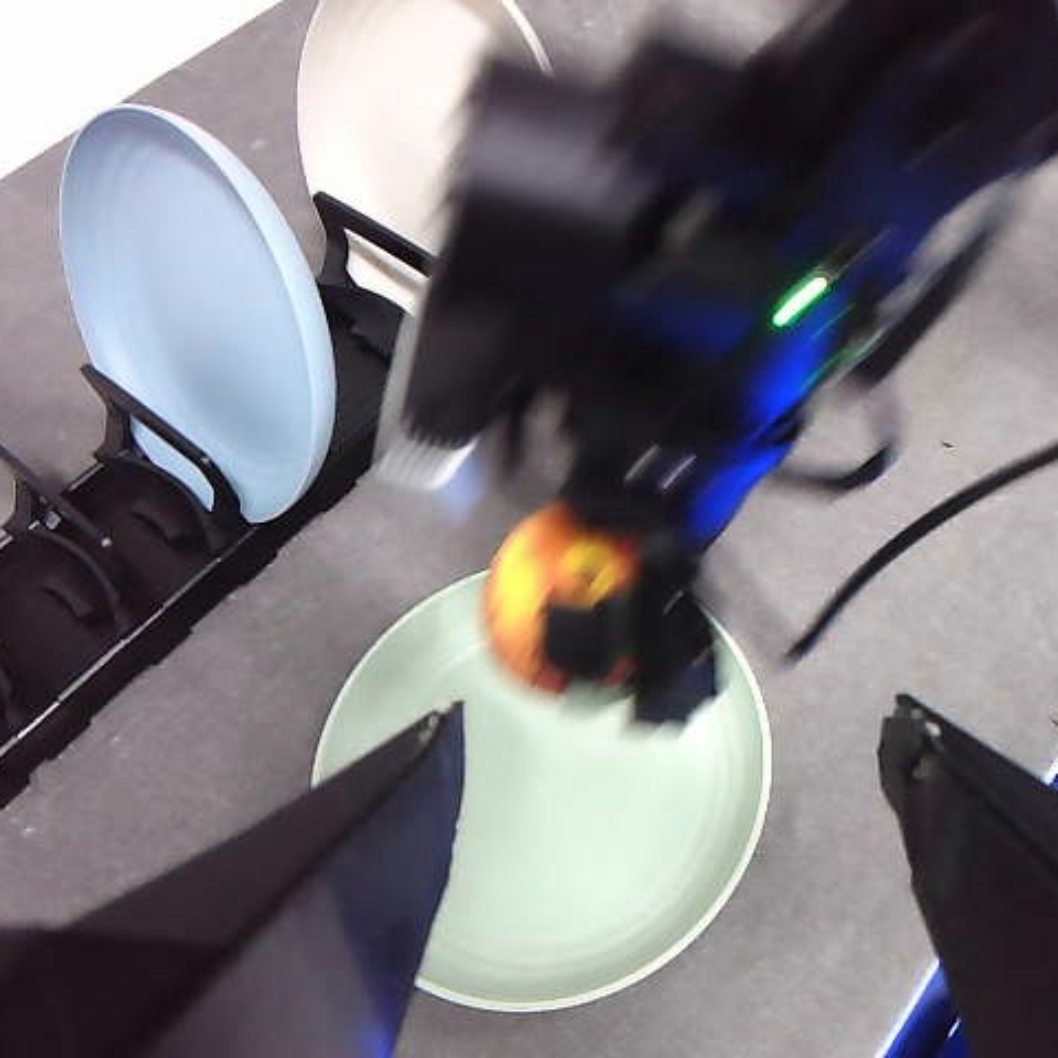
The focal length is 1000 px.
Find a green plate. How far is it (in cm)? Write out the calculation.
Position in the image: (554, 862)
Edge pixels: (457, 583), (658, 968)
Size in pixels = √((658 − 457)² + (968 − 583)²) = 434 px
Actual size ≈ 19.9 cm
Distance = focal length × actual size / size in pixels = 1000 × 19.9 / 434 = 45.9 cm
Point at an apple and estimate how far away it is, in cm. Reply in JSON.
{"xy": [525, 596], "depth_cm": 30.1}
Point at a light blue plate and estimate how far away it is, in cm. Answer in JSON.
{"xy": [201, 307], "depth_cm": 51.0}
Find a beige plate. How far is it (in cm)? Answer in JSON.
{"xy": [400, 109], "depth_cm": 56.2}
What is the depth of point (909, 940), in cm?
41.1
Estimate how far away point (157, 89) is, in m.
0.744
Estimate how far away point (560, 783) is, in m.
0.452
